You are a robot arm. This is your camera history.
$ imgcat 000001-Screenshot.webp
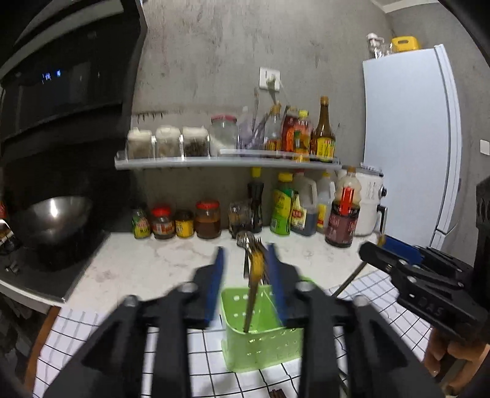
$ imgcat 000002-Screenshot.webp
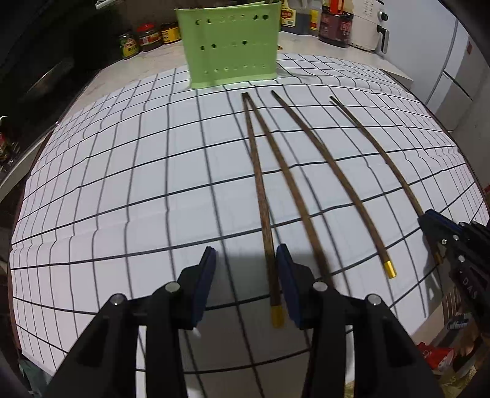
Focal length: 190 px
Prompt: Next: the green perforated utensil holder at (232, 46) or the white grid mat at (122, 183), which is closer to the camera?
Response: the white grid mat

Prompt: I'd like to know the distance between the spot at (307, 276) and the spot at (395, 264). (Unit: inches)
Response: approximately 4.0 in

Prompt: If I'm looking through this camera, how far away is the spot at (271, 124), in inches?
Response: approximately 7.4 in

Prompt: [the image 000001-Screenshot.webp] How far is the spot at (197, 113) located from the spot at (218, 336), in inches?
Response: approximately 26.2 in

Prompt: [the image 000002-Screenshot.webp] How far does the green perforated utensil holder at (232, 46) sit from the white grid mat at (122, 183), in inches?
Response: approximately 8.8 in

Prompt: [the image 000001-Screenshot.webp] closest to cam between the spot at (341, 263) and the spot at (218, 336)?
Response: the spot at (218, 336)

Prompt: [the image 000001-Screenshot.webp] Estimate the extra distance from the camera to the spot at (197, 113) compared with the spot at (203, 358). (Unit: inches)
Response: approximately 14.4 in

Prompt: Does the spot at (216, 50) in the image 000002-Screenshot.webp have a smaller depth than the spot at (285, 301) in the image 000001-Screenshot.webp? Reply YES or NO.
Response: NO

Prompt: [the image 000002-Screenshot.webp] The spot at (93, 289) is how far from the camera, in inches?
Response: approximately 4.4 in

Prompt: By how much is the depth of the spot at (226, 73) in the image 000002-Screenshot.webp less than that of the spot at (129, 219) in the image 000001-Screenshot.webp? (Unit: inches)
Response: 16.2 in

